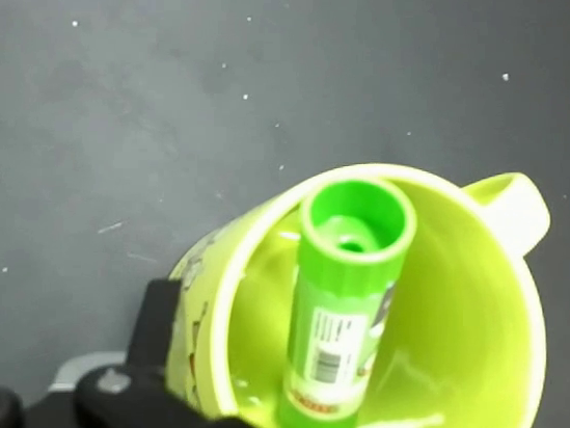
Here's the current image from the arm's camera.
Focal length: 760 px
Tell me how far into the scene the white label at (331, 332) sits, measured from the camera.
A: 9.1 cm
B: 79.5 cm
C: 38.6 cm
D: 18.7 cm
=> D: 18.7 cm
the point at (66, 205) further from lens than the point at (401, 103)
A: No
B: Yes
=> A: No
Can you tell how far the point at (368, 145) is from the camera?
A: 55.9 cm
B: 29.4 cm
=> B: 29.4 cm
Give an estimate of the distance between the point at (331, 96) and the white label at (331, 332).
A: 3.9 cm
B: 12.8 cm
C: 7.1 cm
=> B: 12.8 cm
Does the point at (454, 91) lie farther from the camera than the point at (78, 69)?
A: Yes
B: No
=> A: Yes
How far away does the point at (331, 96) sit from the point where this was shot?
A: 29.2 cm
B: 20.2 cm
C: 14.0 cm
=> A: 29.2 cm
